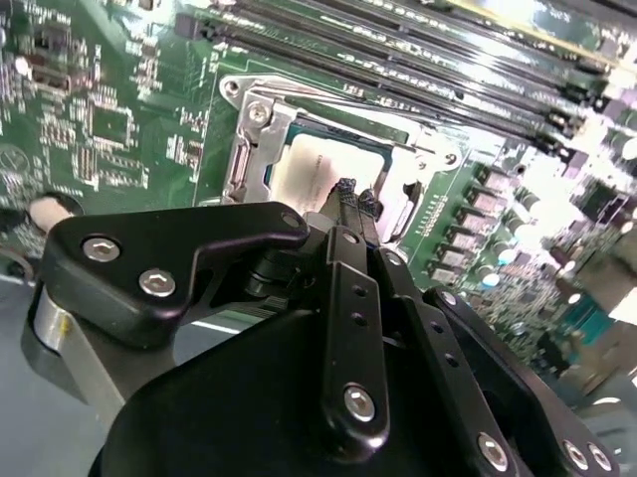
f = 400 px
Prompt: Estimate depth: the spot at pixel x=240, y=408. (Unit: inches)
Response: It's about 2.4 inches away.

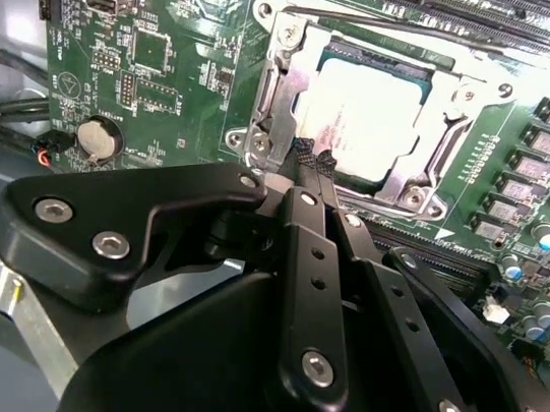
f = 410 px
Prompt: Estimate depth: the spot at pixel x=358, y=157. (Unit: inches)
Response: It's about 6.5 inches away.

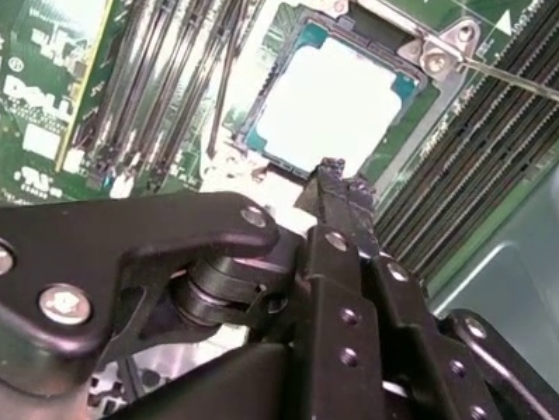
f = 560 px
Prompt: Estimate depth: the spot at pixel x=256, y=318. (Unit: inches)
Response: It's about 4.5 inches away.

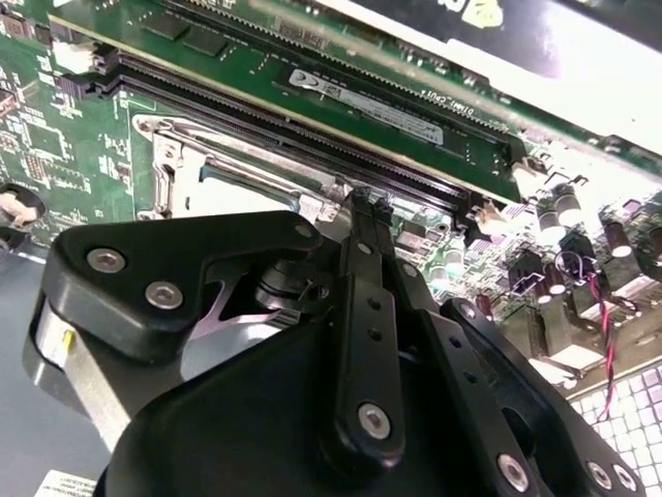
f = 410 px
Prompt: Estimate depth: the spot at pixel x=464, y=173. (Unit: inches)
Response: It's about 4.5 inches away.

